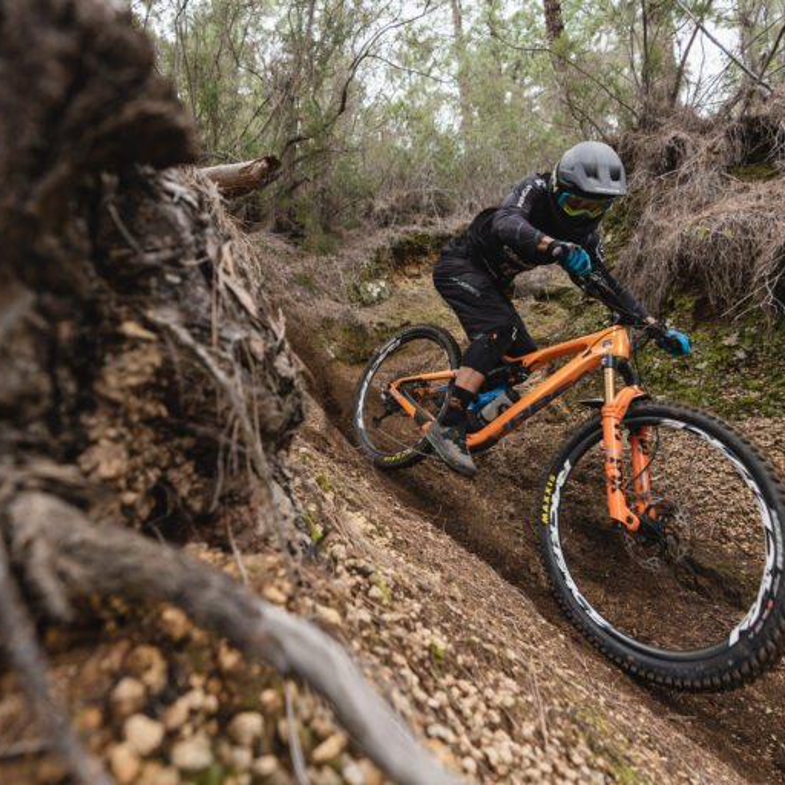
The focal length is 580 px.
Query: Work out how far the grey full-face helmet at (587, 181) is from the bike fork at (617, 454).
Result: roughly 0.89 m
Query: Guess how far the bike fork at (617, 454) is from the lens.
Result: roughly 1.70 m
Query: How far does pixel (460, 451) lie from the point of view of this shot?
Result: roughly 2.12 m
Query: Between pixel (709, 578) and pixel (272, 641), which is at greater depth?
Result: pixel (709, 578)
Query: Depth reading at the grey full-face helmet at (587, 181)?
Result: roughly 1.89 m
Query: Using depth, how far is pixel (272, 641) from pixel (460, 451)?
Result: roughly 1.51 m
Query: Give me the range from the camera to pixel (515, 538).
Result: roughly 2.11 m
